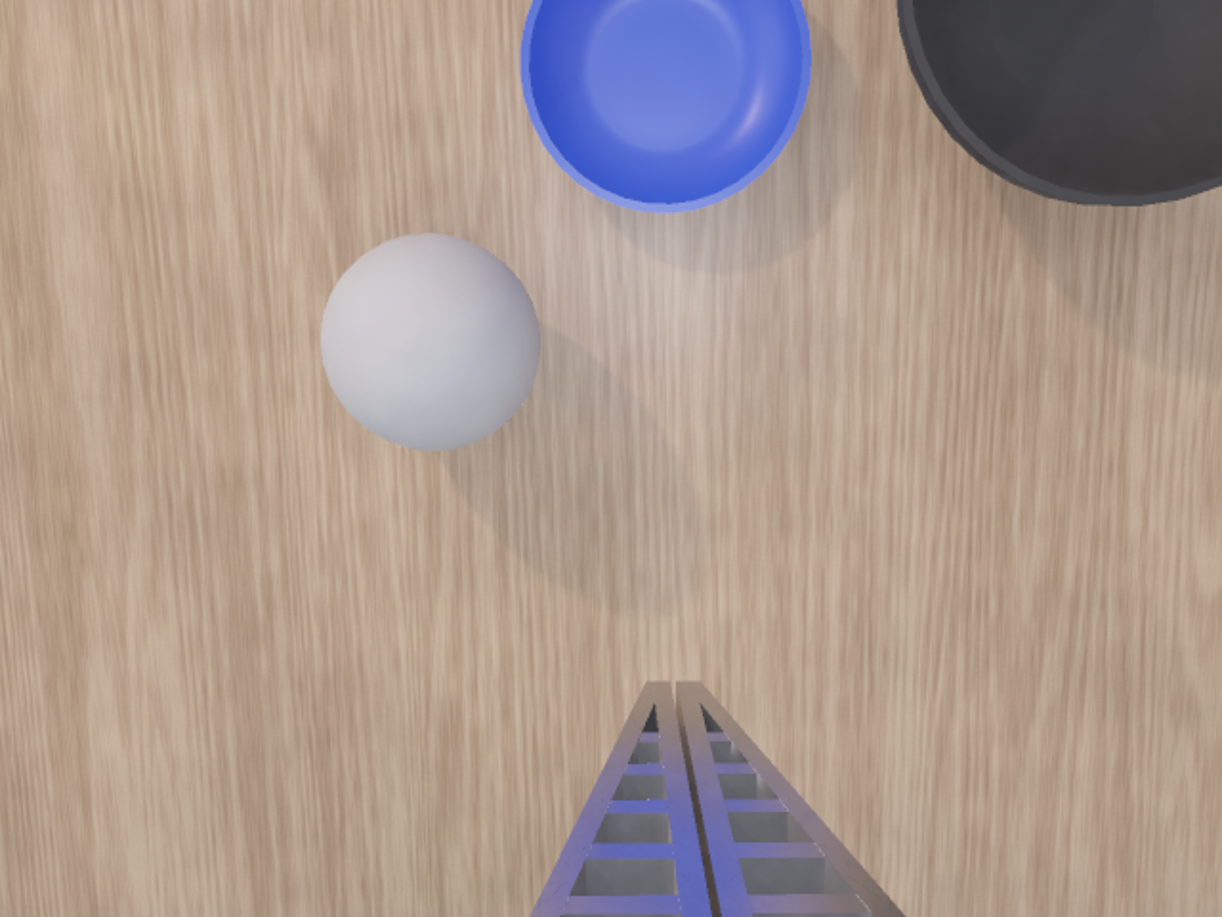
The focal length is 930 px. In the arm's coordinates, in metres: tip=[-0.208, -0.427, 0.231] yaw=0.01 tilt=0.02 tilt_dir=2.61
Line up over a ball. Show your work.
Ball: at (430, 342)
Where the gripper would land: (649, 508)
Gap right in the picture ≈ -0.065 m
Gap up in the picture ≈ 0.063 m
Picture right, in the arm's axes = (cos(yaw), sin(yaw)) = (cos(0.01), sin(0.01)) = (1.000, 0.010)
Picture up, in the arm's axes = (-sin(yaw), cos(yaw)) = (-0.010, 1.000)
Move = gap right × picture right + gap up × picture up = -0.065 × (1.000, 0.010) + 0.063 × (-0.010, 1.000) = (-0.066, 0.062) m
New position = tip + move = (-0.208, -0.427) + (-0.066, 0.062) = (-0.274, -0.365) m
Length of the move = √((-0.066)² + 0.062²) = 0.091 m
Lined up before moving (within 0.02 m)? 0.091 ≥ 0.02, so no
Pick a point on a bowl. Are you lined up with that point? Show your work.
Bowl: at (665, 94)
Where the gripper would land: (649, 508)
Gap right in the picture ≈ 0.004 m
Gap up in the picture ≈ 0.146 m
Picture right, in the arm's axes = (cos(yaw), sin(yaw)) = (cos(0.01), sin(0.01)) = (1.000, 0.010)
Picture up, in the arm's axes = (-sin(yaw), cos(yaw)) = (-0.010, 1.000)
Move = gap right × picture right + gap up × picture up = 0.004 × (1.000, 0.010) + 0.146 × (-0.010, 1.000) = (0.003, 0.146) m
New position = tip + move = (-0.208, -0.427) + (0.003, 0.146) = (-0.205, -0.281) m
Length of the move = √(0.003² + 0.146²) = 0.146 m
Lined up (within 0.02 m)? 0.146 ≥ 0.02, so no
